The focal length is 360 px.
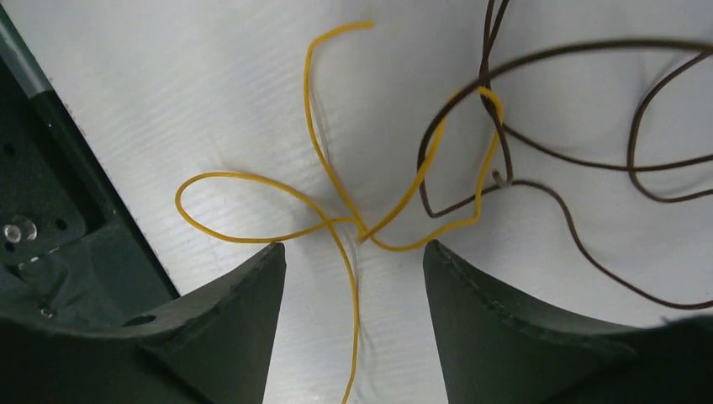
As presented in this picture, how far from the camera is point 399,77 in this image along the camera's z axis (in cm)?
13.1

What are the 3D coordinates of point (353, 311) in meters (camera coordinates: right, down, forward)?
(-0.002, 0.050, 0.170)

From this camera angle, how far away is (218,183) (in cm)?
16.0

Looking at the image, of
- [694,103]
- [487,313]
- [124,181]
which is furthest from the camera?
[124,181]

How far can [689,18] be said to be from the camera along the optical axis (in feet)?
0.364

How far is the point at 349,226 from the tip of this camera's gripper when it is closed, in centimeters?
1.1

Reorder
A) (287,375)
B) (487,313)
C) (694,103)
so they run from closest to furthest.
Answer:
(487,313), (694,103), (287,375)

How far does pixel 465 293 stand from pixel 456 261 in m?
0.024

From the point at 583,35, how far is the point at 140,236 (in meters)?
0.205

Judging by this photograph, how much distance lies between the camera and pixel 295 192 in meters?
0.154

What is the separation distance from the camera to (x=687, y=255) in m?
0.135

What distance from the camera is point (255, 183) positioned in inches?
6.18

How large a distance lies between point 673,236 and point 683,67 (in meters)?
0.060

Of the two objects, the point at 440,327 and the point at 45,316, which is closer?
the point at 440,327

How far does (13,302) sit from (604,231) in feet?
1.018

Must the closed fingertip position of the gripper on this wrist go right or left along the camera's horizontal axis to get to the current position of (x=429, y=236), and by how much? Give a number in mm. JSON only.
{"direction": "right", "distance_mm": 31}

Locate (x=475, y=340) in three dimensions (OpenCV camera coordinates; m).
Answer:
(0.028, 0.032, 0.085)

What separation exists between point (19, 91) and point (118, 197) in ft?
0.199

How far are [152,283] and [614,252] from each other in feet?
0.700

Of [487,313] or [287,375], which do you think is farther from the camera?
[287,375]

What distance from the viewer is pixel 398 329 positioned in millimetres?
170

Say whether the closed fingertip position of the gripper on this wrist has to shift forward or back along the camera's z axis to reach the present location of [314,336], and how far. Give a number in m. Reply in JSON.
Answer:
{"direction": "forward", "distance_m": 0.031}

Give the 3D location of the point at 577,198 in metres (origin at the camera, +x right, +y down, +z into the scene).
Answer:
(0.082, -0.003, 0.135)

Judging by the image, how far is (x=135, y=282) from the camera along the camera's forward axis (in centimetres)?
19.0

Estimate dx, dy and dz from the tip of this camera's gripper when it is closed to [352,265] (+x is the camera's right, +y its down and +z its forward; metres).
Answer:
(-0.001, 0.009, 0.013)

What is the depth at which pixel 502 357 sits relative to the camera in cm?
7.0
